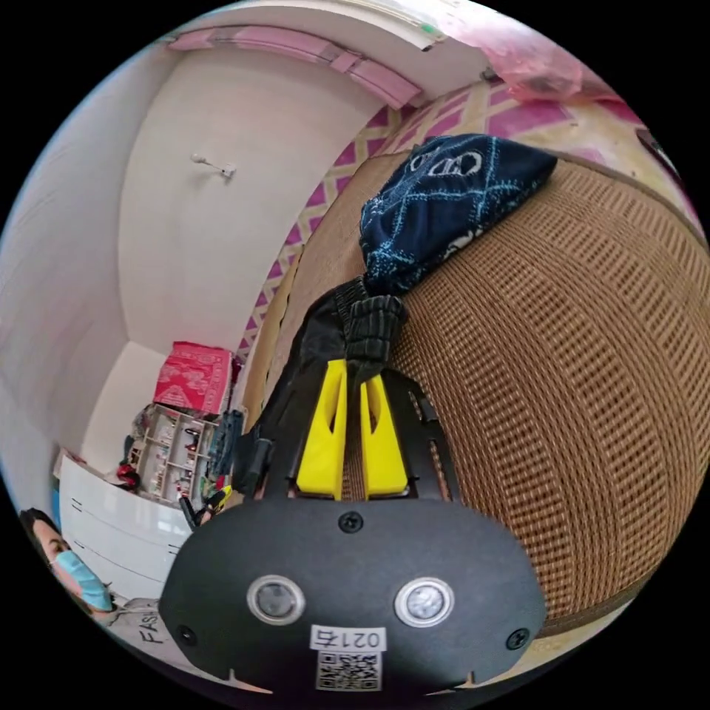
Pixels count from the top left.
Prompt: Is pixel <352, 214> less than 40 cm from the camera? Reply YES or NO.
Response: NO.

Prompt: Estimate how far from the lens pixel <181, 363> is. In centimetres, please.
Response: 259.8 cm.

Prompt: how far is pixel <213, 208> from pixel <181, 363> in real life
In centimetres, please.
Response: 234.4 cm.

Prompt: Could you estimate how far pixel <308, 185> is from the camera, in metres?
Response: 1.422 m.

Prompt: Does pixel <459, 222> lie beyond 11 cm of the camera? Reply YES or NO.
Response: YES.

